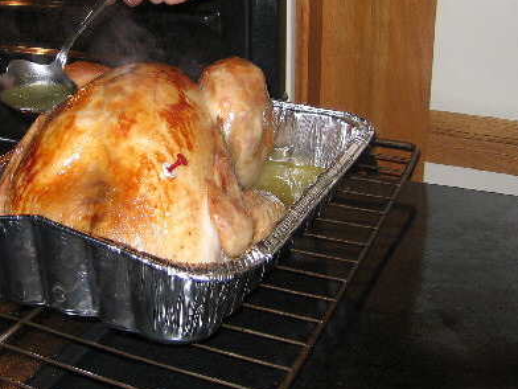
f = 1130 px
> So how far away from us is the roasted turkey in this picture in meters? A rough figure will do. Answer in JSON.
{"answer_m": 1.0}
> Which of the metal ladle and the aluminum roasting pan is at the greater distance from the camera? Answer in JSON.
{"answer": "metal ladle"}
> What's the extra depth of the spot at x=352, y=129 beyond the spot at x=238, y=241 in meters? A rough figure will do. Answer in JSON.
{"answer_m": 0.2}
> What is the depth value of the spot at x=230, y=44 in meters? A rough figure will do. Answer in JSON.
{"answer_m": 1.3}
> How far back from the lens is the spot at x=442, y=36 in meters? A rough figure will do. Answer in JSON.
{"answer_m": 1.4}
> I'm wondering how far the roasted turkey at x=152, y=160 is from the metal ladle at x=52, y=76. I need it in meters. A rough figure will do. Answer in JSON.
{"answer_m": 0.3}
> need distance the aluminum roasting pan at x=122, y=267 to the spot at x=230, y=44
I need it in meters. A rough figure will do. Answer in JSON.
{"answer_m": 0.4}
